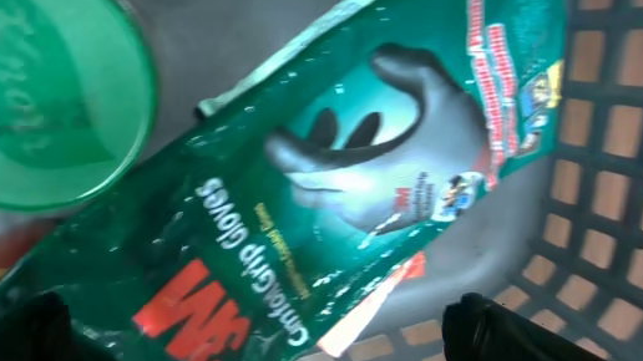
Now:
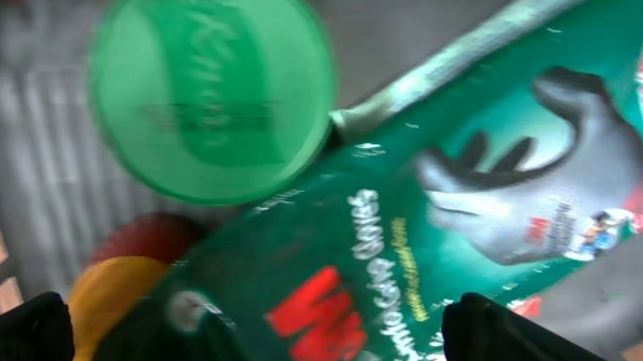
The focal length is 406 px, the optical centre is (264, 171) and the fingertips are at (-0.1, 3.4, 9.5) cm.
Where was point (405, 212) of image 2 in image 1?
[262, 196]
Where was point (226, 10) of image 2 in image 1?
[18, 3]
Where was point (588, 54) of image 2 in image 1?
[416, 30]
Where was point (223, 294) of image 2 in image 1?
[79, 302]
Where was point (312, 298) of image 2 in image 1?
[180, 293]
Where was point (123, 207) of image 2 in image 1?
out of view
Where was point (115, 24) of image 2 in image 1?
out of view
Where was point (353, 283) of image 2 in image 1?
[222, 272]
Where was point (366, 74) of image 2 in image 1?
[232, 60]
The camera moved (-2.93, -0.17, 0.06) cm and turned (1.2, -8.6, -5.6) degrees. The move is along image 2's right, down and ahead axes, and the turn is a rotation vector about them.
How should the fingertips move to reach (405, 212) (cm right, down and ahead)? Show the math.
Match in image 1: (262, 196)
Lens distortion: small
Corrected for the turn = (262, 196) rotated by (-1.2, 8.6, 5.6) degrees = (320, 208)
Disparity in x = 320 − 405 = -85 px
Pixels from centre = 320 − 264 = 56 px
Depth = (focal length × move right − pixels from centre × move ahead) ÷ disparity = (406 × (-2.93) − 56 × 0.06) ÷ (-85) = (-1189.58 − 3.36) ÷ (-85) = -1192.94 ÷ (-85) = 14.0 cm
Right of the camera = (x − centre x) × depth ÷ focal length = (405 − 264) × 14.0 ÷ 406 = 4.9 cm
Down from the camera = (y − centre y) × depth ÷ focal length = (212 − 171) × 14.0 ÷ 406 = 1.4 cm
From the fingertips = (right, down, depth) − fingertips = (4.9, 1.4, 14.0) − (-0.1, 3.4, 9.5) = (5.0, -2.0, 4.5) cm
Is that point where the fingertips would close? no
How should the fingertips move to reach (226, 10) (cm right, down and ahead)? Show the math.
Match in image 1: (18, 3)
Lens distortion: small
Corrected for the turn = (18, 3) rotated by (-1.2, 8.6, 5.6) degrees = (112, 6)
Disparity in x = 112 − 226 = -114 px
Pixels from centre = 112 − 264 = -152 px
Depth = (focal length × move right − pixels from centre × move ahead) ÷ disparity = (406 × (-2.93) − (-152) × 0.06) ÷ (-114) = (-1189.58 − (-9.12)) ÷ (-114) = -1180.46 ÷ (-114) = 10.4 cm
Right of the camera = (x − centre x) × depth ÷ focal length = (226 − 264) × 10.4 ÷ 406 = -1.0 cm
Down from the camera = (y − centre y) × depth ÷ focal length = (10 − 171) × 10.4 ÷ 406 = -4.1 cm
From the fingertips = (right, down, depth) − fingertips = (-1.0, -4.1, 10.4) − (-0.1, 3.4, 9.5) = (-0.9, -7.5, 0.9) cm
Is that point where the fingertips would close? no
